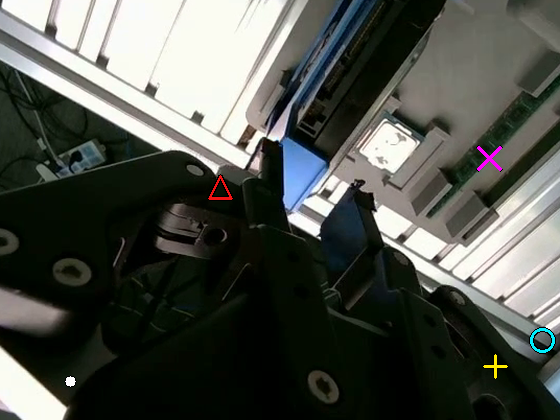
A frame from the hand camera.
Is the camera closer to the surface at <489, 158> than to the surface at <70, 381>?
no
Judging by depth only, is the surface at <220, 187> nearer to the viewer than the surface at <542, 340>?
yes
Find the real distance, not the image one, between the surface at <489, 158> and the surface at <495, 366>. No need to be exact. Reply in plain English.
Measured point to point, the surface at <489, 158> and the surface at <495, 366> are 9 inches apart.
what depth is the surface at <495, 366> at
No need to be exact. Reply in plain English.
From the lens, the surface at <495, 366> is about 4 inches away.
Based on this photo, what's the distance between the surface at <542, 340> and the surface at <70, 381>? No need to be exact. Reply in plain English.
A straight line from the surface at <542, 340> to the surface at <70, 381> would be 18 inches long.
